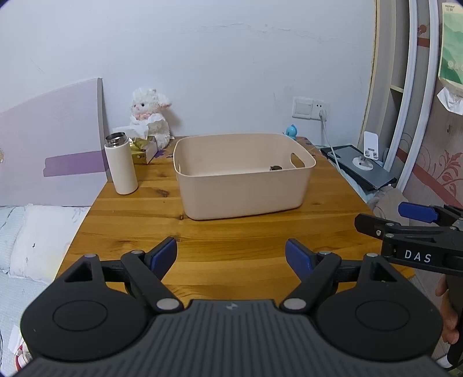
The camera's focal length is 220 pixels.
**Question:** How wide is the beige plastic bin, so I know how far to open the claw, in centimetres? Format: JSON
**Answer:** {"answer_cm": 26.0}

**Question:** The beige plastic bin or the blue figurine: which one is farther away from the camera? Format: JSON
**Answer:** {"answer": "blue figurine"}

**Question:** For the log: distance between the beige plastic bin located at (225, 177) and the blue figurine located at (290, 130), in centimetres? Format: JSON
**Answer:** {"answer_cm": 53.4}

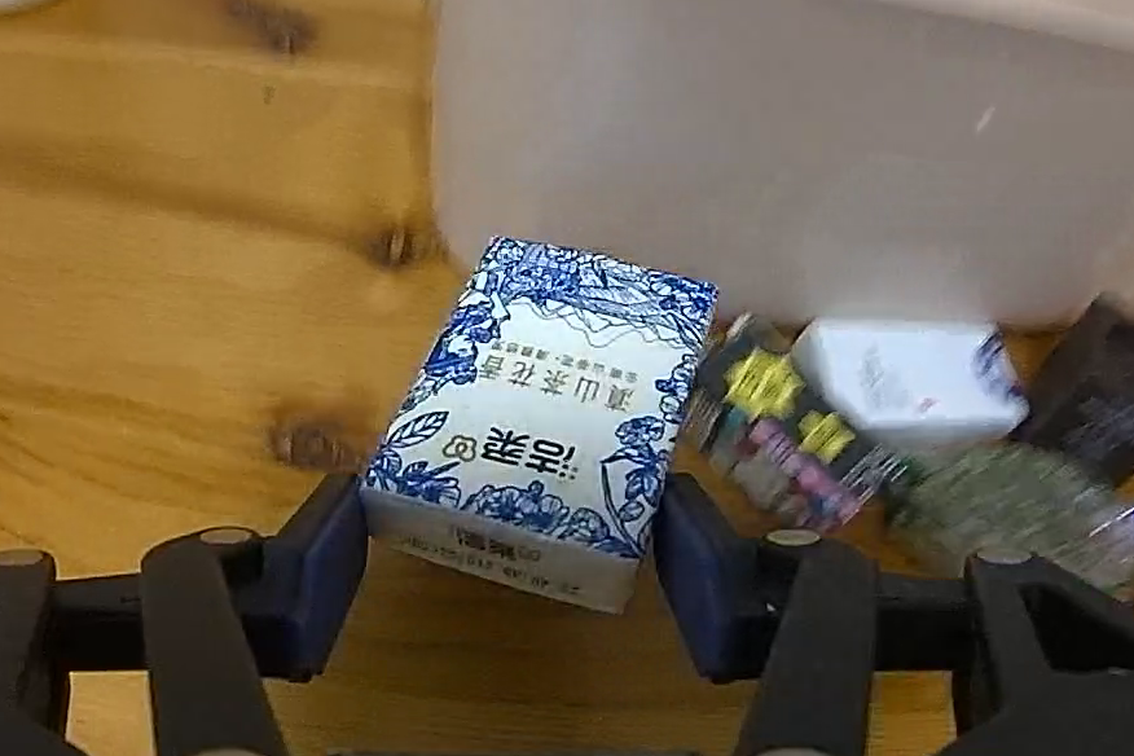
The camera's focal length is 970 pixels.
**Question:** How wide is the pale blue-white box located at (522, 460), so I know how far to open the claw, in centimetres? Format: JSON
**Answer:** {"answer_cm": 4.2}

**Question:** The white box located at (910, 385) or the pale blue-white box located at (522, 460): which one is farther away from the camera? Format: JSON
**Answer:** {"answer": "white box"}

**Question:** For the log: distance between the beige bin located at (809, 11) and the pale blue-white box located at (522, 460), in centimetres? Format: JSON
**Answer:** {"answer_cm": 9.3}

